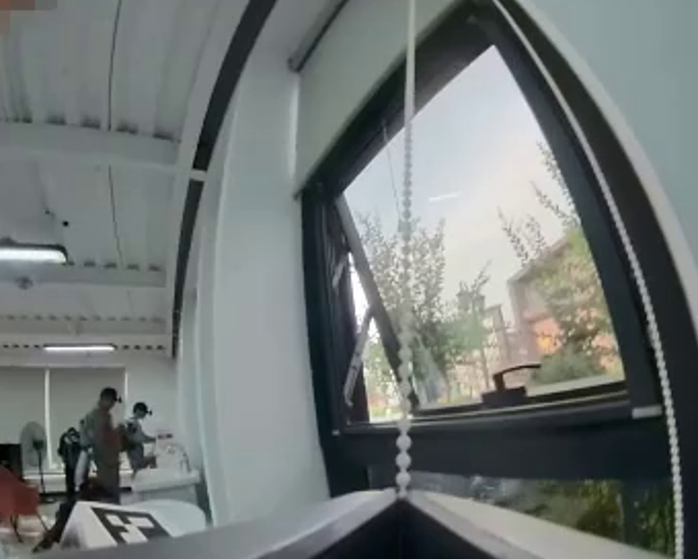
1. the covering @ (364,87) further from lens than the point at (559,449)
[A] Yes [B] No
A
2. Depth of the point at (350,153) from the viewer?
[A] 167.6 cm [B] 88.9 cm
B
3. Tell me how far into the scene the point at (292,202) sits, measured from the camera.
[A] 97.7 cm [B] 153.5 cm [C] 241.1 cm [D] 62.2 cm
A
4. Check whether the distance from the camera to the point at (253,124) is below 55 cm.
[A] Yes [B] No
B
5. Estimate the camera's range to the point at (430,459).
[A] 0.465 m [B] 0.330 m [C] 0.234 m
A
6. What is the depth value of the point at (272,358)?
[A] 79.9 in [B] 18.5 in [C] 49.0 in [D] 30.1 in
D
